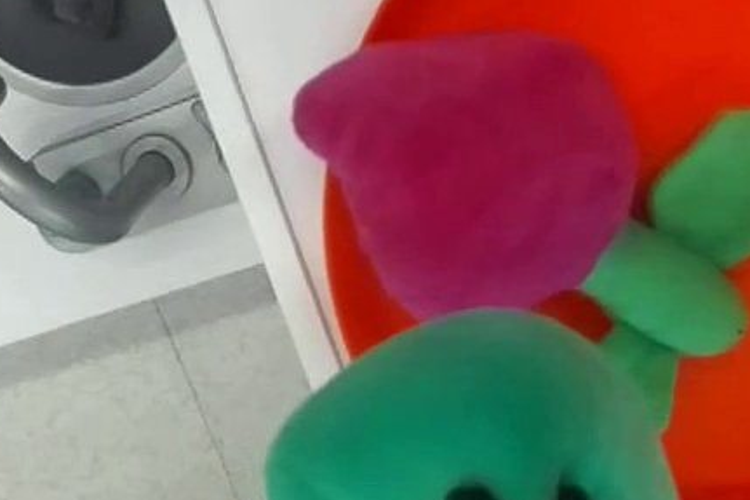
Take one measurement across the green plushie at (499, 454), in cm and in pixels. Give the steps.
True span ≈ 5.5 cm
Opposite edges: (266, 467), (660, 446)
Span in pixels = √((660 − 266)² + (467 − 446)²) = 395 px
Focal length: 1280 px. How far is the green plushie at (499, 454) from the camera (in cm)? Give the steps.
Distance = focal length × true span / span in pixels = 1280 × 5.5 / 395 = 17.8 cm
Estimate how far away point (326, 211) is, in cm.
28.0
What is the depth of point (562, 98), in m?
0.251
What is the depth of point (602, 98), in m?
0.255
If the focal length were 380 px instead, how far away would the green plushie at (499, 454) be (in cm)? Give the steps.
Distance = focal length × true span / span in pixels = 380 × 5.5 / 395 = 5.3 cm
